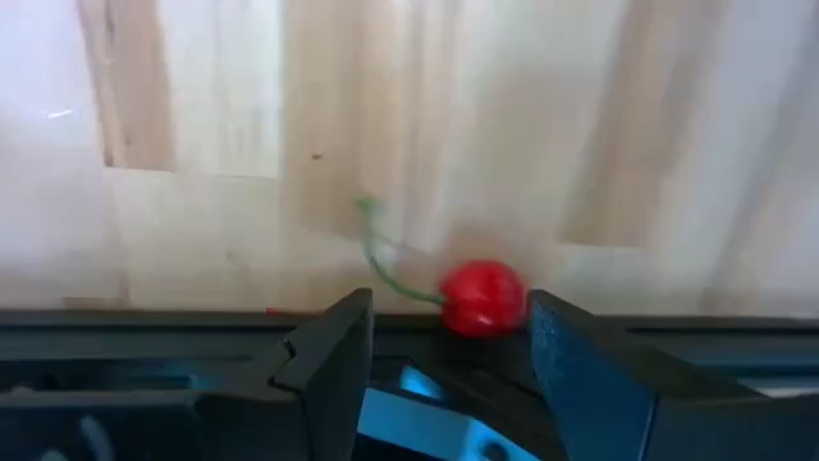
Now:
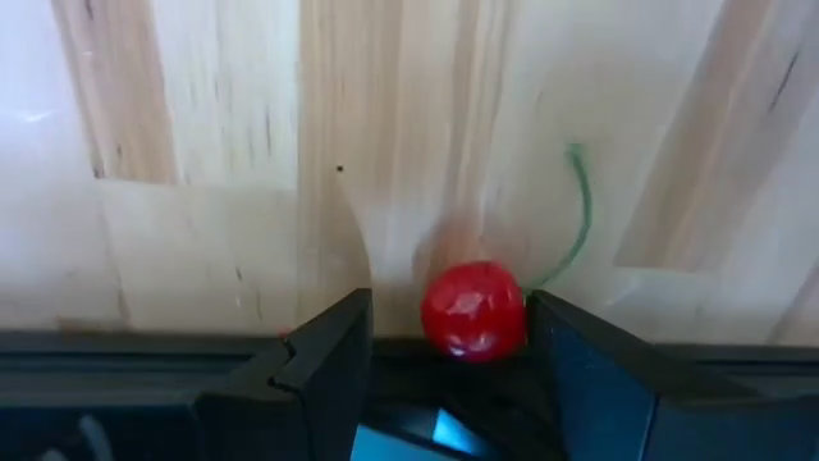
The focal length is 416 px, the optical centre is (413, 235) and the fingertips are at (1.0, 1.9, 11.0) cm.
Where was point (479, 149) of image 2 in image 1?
[435, 140]
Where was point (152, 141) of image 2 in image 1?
[157, 134]
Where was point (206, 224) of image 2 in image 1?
[201, 209]
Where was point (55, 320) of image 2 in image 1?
[62, 299]
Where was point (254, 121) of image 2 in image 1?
[243, 115]
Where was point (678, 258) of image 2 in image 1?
[612, 235]
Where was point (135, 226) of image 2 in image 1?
[139, 211]
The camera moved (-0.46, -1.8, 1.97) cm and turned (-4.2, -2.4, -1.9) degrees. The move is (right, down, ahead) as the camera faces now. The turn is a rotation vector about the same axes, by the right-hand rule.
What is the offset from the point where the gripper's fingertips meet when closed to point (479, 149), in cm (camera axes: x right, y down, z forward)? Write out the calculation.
Same point in image 1: (435, 140)
Lens distortion: small
With the camera's turn undone = (435, 140) rotated by (4.2, 2.4, 1.9) degrees = (457, 108)
Parallax in y = 108 - 149 = -41 px
Pixels from centre = 108 - 235 = -127 px
Depth = (focal length * move down - pixels from centre * move ahead) / parallax = (416 * (-1.8) - (-127) * 1.97) / (-41) = (-748.8 - (-250.19)) / (-41) = -498.61 / (-41) = 12.2 cm
Right of the camera = (x - centre x) * depth / focal length = (479 - 413) * 12.2 / 416 = 1.9 cm
Down from the camera = (y - centre y) * depth / focal length = (149 - 235) * 12.2 / 416 = -2.5 cm
Offset = (right, down, depth) - fingertips = (1.9, -2.5, 12.2) - (1.0, 1.9, 11.0) = (0.9, -4.4, 1.2) cm
Is that point where the fingertips would close? no
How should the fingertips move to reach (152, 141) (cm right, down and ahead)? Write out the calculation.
Same point in image 1: (157, 134)
Lens distortion: small
With the camera's turn undone = (157, 134) rotated by (4.2, 2.4, 1.9) degrees = (179, 96)
Parallax in y = 96 - 141 = -45 px
Pixels from centre = 96 - 235 = -139 px
Depth = (focal length * move down - pixels from centre * move ahead) / parallax = (416 * (-1.8) - (-139) * 1.97) / (-45) = (-748.8 - (-273.83)) / (-45) = -474.97 / (-45) = 10.6 cm
Right of the camera = (x - centre x) * depth / focal length = (152 - 413) * 10.6 / 416 = -6.7 cm
Down from the camera = (y - centre y) * depth / focal length = (141 - 235) * 10.6 / 416 = -2.4 cm
Offset = (right, down, depth) - fingertips = (-6.7, -2.4, 10.6) - (1.0, 1.9, 11.0) = (-7.7, -4.3, -0.4) cm
Is that point where the fingertips would close? no
